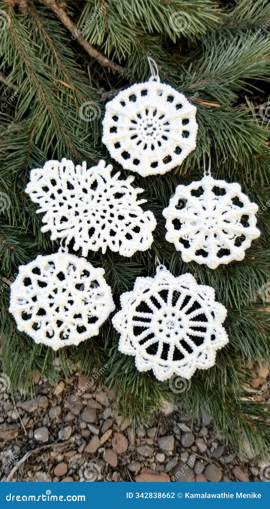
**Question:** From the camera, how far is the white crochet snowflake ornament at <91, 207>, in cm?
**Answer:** The white crochet snowflake ornament at <91, 207> sits about 41.8 cm away.

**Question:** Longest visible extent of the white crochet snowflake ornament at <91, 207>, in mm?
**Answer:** 112 mm end to end.

